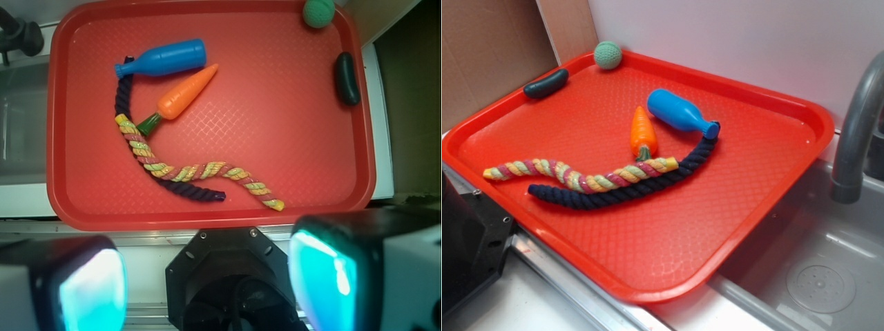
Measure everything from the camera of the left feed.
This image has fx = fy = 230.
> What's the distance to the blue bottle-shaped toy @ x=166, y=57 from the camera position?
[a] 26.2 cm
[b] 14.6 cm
[a]
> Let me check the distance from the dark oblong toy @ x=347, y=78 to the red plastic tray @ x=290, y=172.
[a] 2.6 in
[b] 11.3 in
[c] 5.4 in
[c]
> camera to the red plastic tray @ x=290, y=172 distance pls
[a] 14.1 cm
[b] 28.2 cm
[b]
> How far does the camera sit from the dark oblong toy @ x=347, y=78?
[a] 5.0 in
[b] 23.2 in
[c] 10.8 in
[c]
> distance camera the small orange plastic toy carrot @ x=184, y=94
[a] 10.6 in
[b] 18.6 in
[a]
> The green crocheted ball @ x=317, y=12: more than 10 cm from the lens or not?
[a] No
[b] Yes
[b]
